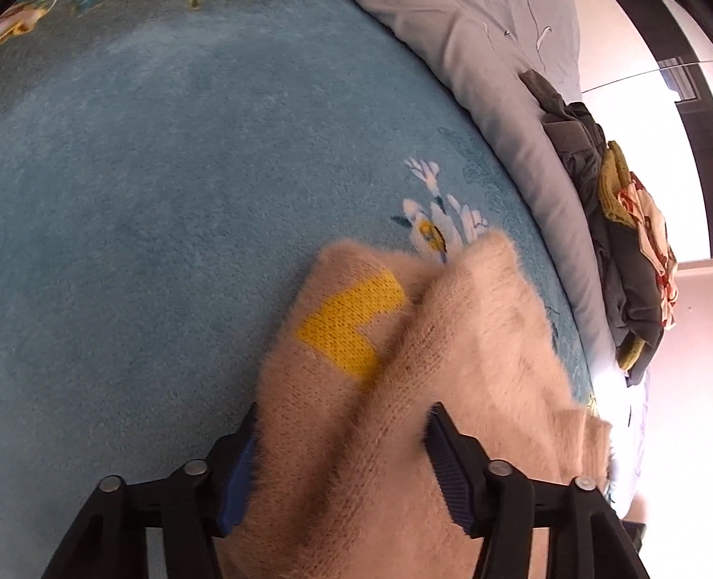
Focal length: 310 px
The straight-line distance between the blue blanket at (112, 198) and the fuzzy beige knitted sweater at (389, 374) is 0.11 m.
The distance from the camera to the fuzzy beige knitted sweater at (389, 374) is 0.11 m.
Looking through the camera, the surface at (300, 249) is about 0.11 m away.
Along the camera's viewing axis, the blue blanket at (112, 198) is 0.08 m out.
In the depth comparison of the surface at (243, 409) and the surface at (534, 159), the closer one is the surface at (243, 409).
The camera is separated from the surface at (568, 215) by 0.27 m.
The camera is separated from the surface at (298, 286) by 0.11 m.
